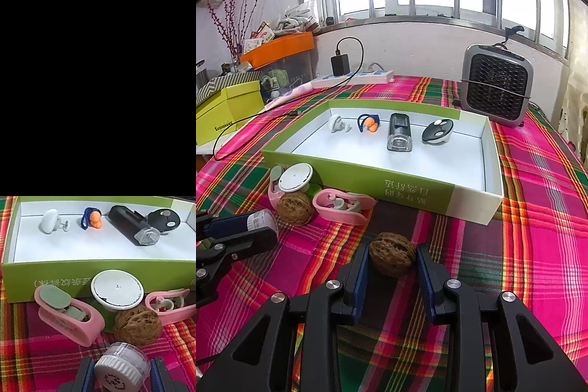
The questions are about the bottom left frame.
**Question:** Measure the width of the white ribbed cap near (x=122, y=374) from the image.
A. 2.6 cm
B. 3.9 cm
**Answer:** A

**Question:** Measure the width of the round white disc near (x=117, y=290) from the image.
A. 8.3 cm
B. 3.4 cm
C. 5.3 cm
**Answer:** B

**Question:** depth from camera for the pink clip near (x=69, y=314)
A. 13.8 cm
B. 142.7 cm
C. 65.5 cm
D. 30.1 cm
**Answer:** A

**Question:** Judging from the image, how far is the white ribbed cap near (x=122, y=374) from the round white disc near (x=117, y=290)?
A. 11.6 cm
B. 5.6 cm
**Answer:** B

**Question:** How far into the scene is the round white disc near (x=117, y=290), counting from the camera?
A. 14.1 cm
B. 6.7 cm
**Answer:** A

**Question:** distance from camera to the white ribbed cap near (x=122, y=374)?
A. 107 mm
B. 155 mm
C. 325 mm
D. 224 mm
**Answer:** A

